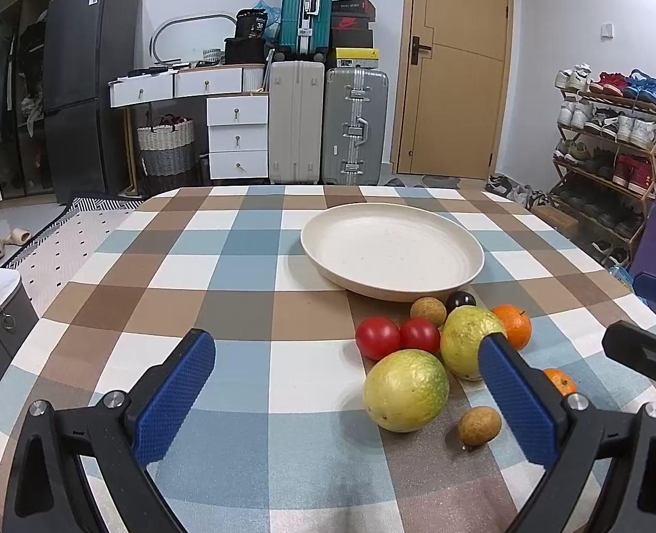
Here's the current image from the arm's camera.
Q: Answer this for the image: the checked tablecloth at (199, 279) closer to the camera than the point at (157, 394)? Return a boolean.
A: false
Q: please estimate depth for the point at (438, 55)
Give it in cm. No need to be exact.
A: 207 cm
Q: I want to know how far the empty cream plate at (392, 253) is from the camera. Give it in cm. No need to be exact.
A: 35 cm
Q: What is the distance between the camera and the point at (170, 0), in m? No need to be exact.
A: 1.56 m
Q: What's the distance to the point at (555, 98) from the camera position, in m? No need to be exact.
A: 1.73 m
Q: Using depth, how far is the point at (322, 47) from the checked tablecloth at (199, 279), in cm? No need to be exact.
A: 182 cm
